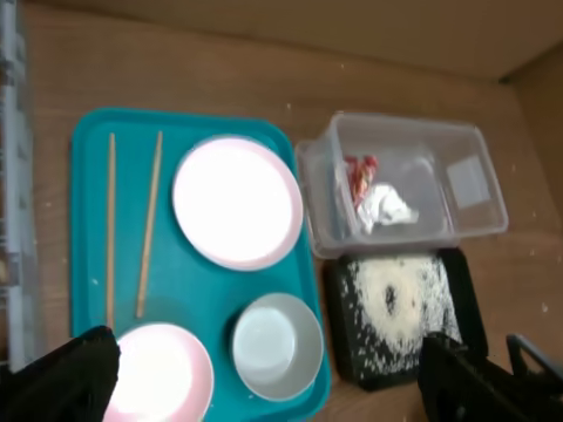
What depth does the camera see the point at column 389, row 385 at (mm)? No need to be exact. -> 528
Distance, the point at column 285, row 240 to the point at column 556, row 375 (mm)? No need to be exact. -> 336
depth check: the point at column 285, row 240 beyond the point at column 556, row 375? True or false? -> True.
